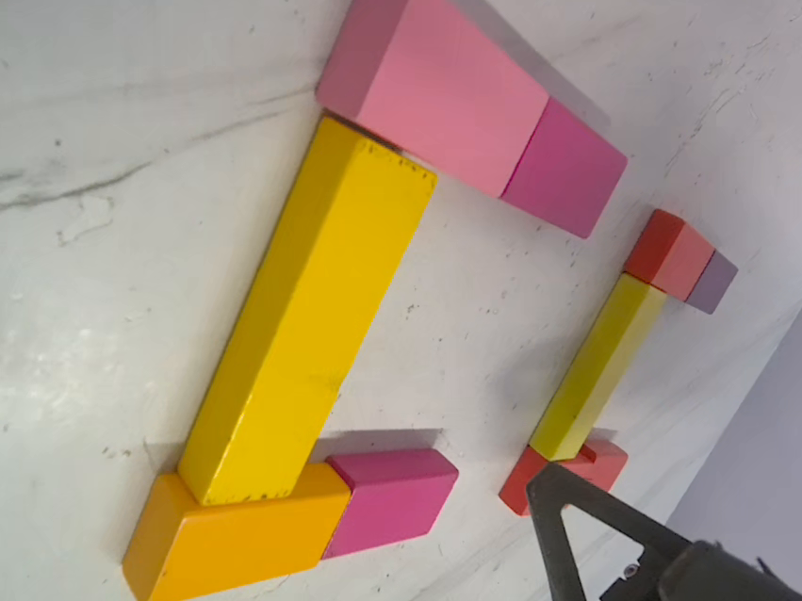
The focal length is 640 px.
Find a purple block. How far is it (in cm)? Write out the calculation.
Position in the image: (400, 484)
Edge pixels: (385, 452), (392, 543)
Apparent span = √((392 - 385)² + (543 - 452)²) = 91 px
Real span ≈ 3.2 cm
Depth = focal length · real span / apparent span = 640 · 3.2 / 91 = 22.5 cm
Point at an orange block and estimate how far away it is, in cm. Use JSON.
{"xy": [199, 551], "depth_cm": 15.9}
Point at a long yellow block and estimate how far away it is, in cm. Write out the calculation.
Position in the image: (362, 194)
Edge pixels: (215, 505), (382, 145)
Apparent span = √((382 - 215)² + (505 - 145)²) = 397 px
Real span ≈ 9.0 cm
Depth = focal length · real span / apparent span = 640 · 9.0 / 397 = 14.5 cm
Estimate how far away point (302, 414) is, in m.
0.162
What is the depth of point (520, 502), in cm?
31.2
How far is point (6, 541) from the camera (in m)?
0.140
